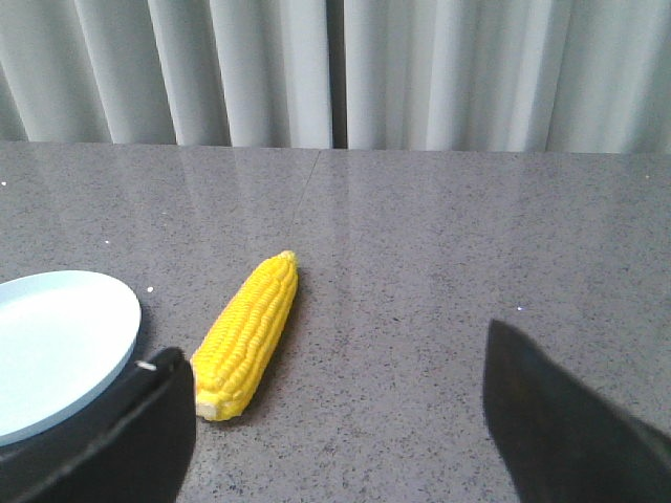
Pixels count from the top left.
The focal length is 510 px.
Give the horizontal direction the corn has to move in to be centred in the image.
right
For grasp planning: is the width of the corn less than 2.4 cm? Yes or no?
no
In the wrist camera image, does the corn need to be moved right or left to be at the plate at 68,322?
left
